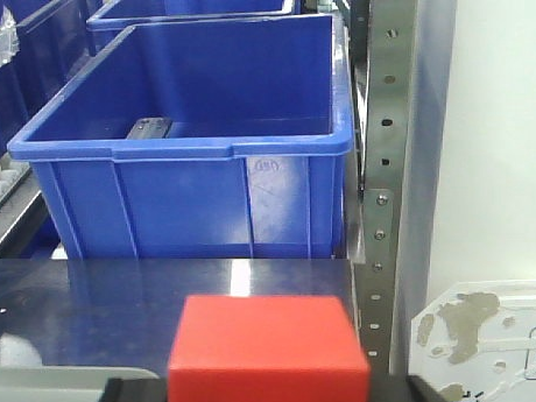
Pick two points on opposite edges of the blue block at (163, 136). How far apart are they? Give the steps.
Actual size ~ 33.9 cm
Edges: (14, 137), (352, 136)
Size in pixels = sqrt((352 - 14)**2 + (137 - 136)**2) = 338 px
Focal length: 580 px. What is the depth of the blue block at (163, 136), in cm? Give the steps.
Depth = focal length * actual size / size in pixels = 580 * 33.9 / 338 = 58.2 cm
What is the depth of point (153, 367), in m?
0.467
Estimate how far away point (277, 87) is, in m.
0.970
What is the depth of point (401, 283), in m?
0.988
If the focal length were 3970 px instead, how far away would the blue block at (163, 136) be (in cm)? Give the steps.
Depth = focal length * actual size / size in pixels = 3970 * 33.9 / 338 = 398.2 cm
